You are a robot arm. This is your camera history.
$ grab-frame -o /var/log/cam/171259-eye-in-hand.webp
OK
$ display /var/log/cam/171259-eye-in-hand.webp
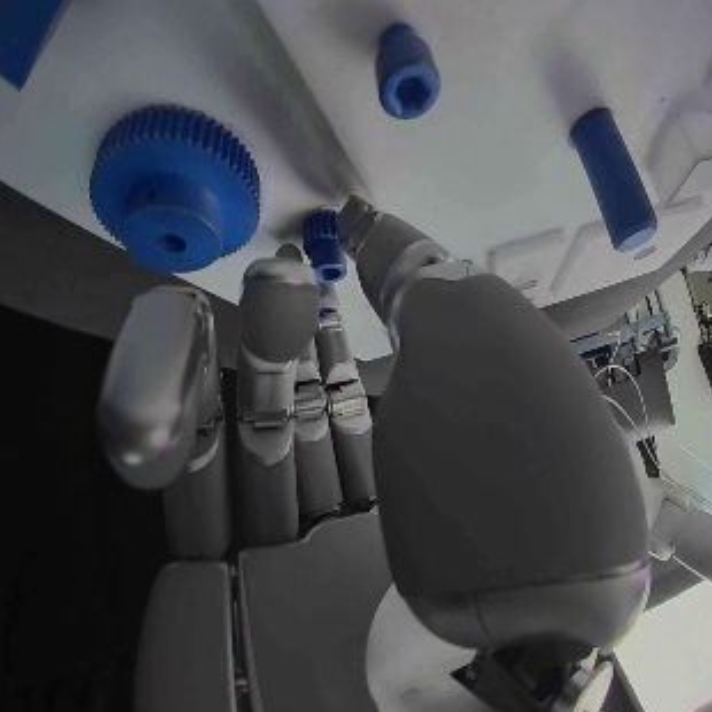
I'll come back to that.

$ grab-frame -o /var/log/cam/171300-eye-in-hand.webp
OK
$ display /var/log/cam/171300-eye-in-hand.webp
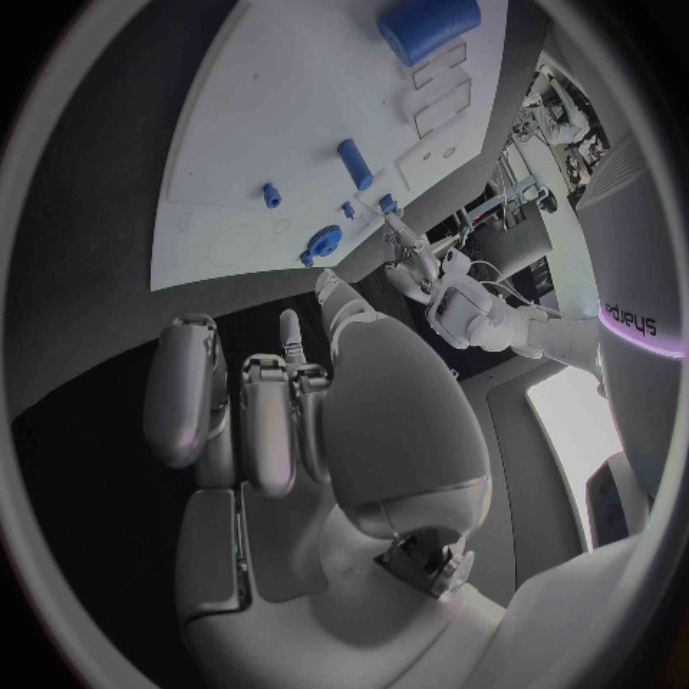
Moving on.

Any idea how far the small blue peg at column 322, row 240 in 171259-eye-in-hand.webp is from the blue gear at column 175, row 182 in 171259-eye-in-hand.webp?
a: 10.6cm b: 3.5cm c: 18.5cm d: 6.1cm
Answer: d
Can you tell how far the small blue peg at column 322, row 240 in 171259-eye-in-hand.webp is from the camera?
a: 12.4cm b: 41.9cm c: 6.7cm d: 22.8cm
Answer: a
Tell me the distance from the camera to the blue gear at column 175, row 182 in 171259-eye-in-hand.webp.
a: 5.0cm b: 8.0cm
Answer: b
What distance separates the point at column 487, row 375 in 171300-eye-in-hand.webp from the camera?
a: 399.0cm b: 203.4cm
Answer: b
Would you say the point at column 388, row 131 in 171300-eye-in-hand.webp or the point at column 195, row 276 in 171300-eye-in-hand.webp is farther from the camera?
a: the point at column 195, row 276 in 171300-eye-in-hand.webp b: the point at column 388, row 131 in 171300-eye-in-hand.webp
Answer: a
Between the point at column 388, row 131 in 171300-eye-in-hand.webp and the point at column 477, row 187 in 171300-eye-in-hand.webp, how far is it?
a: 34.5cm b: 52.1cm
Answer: b
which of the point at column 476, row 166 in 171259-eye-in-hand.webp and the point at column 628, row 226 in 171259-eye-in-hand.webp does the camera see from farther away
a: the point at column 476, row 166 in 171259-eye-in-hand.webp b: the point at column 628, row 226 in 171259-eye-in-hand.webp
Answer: a
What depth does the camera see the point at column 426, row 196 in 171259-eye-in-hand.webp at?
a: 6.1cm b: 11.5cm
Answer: b
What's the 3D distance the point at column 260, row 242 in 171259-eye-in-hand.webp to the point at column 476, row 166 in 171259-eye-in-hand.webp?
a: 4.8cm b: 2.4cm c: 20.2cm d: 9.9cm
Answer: d
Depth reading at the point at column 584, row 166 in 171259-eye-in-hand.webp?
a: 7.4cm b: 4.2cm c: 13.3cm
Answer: a
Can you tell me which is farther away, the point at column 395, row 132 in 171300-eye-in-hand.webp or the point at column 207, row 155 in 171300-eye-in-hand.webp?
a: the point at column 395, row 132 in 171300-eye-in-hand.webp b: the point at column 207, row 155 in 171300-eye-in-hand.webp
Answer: a
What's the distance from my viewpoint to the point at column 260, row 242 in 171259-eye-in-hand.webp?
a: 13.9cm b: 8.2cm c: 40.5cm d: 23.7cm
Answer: a
